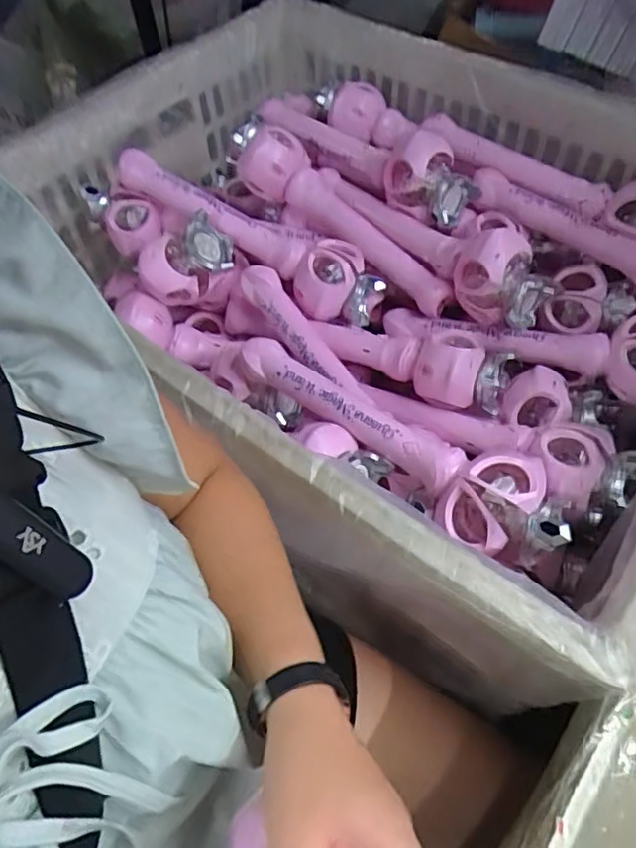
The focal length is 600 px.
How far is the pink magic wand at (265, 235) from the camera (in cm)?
74.3
